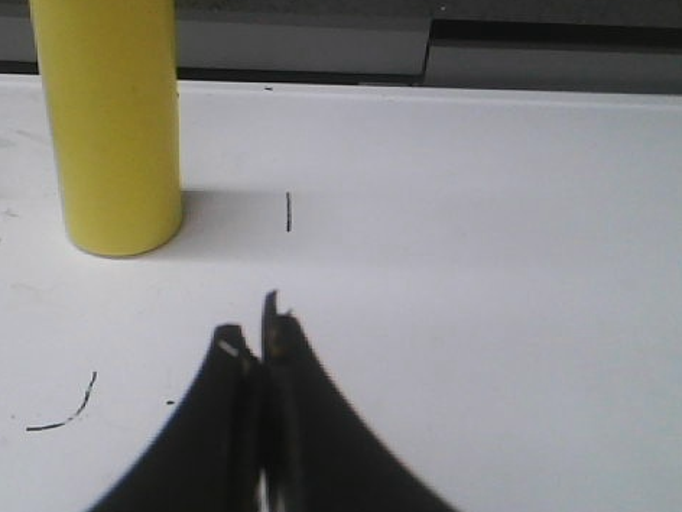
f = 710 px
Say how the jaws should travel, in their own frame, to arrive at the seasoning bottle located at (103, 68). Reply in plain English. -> 6.5 centimeters to the left, 0.9 centimeters up and 20.4 centimeters forward to reach the seasoning bottle located at (103, 68).
